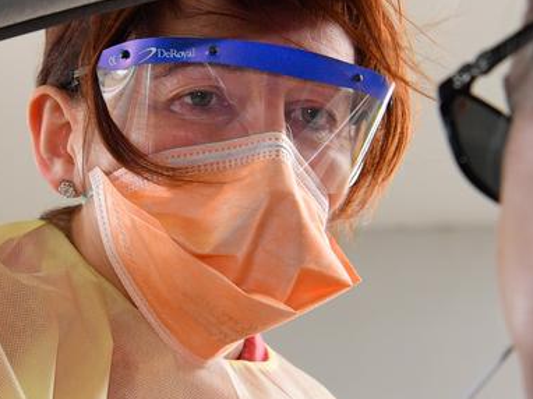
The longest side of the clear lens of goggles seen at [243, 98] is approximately 154 mm.
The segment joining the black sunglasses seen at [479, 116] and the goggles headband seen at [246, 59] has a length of 388 mm.
